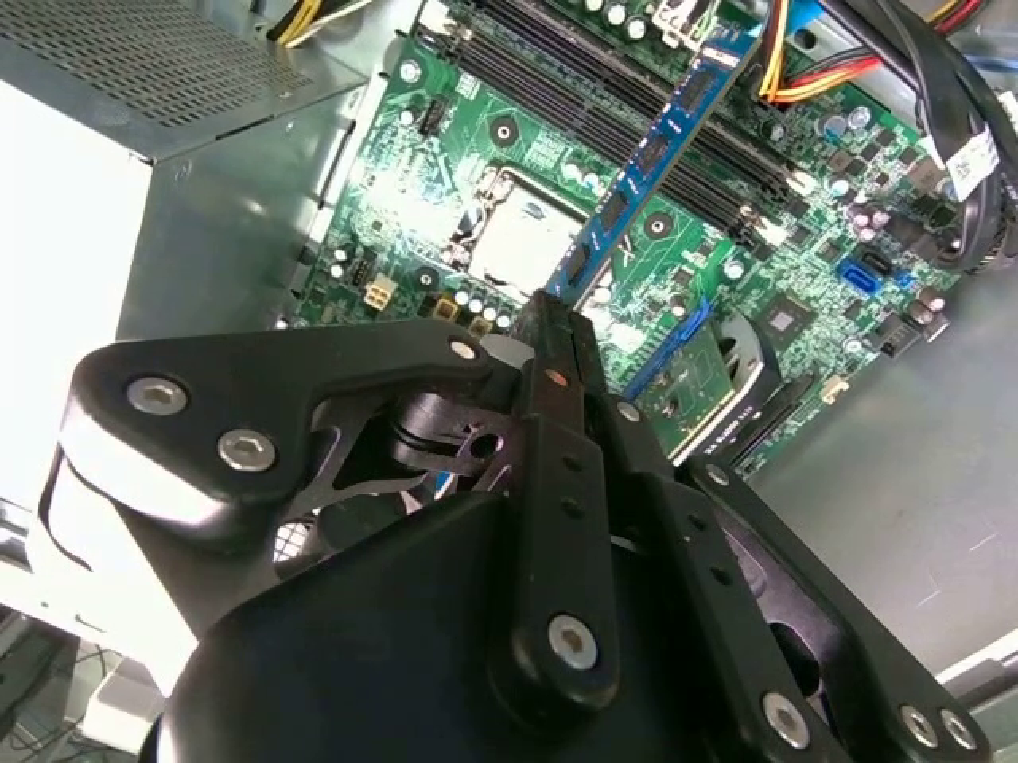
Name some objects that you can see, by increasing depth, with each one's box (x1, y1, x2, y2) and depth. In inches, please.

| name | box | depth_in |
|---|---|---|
| metal power supply | [0, 0, 366, 505] | 5.4 |
| black cable bundle | [819, 0, 1018, 272] | 6.8 |
| green expansion card | [294, 0, 956, 474] | 10.4 |

